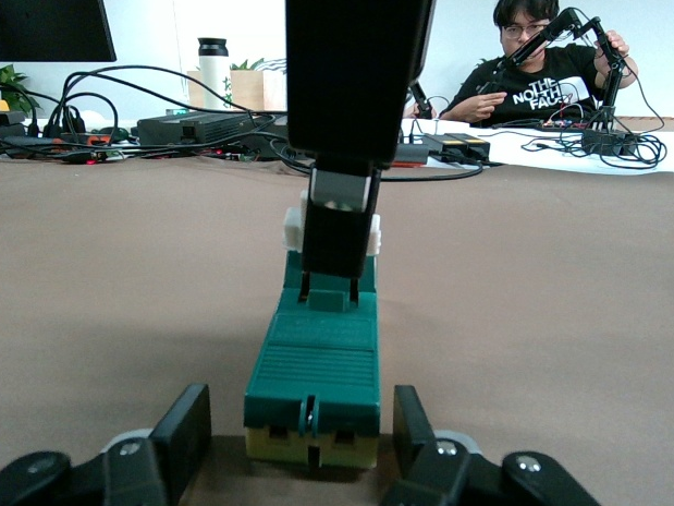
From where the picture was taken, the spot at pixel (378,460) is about 14 cm away.
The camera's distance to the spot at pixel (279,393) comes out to 13 cm.
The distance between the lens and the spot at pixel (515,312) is 24 cm.
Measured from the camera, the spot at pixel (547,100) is 149 cm away.
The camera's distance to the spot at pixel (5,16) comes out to 75 cm.
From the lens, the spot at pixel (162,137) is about 72 cm away.
